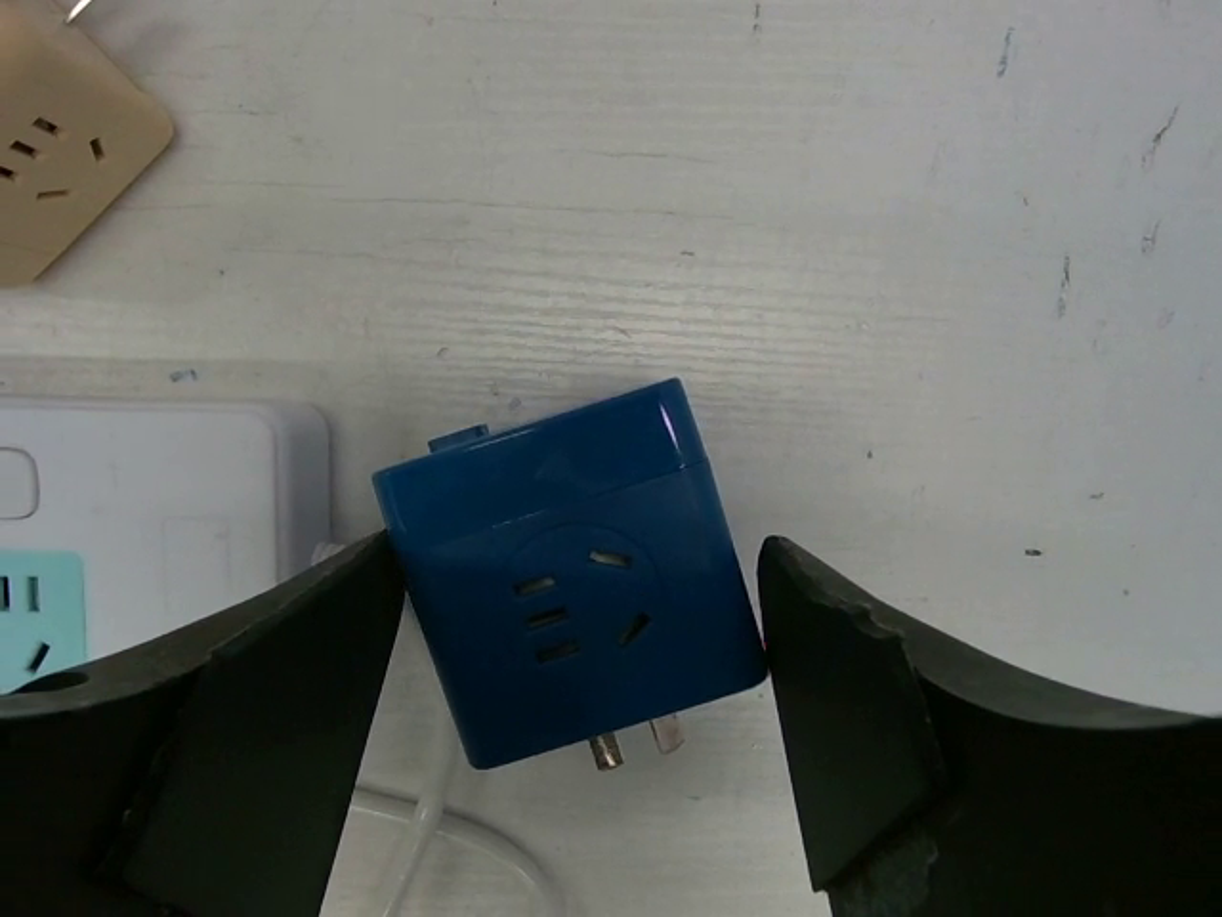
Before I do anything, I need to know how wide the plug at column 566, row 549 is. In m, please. 0.058 metres
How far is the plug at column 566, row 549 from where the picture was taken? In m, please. 0.132 metres
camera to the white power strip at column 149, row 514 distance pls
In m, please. 0.159 metres
